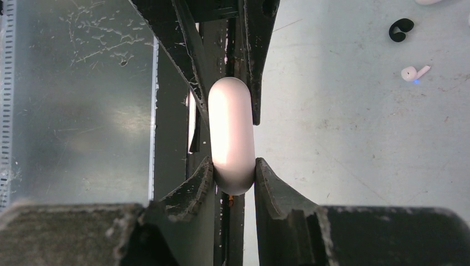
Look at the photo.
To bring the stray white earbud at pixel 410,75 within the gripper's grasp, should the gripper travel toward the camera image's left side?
no
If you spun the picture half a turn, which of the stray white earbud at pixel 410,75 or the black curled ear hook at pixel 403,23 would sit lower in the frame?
the black curled ear hook
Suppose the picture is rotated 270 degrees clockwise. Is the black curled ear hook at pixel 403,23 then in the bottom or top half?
top
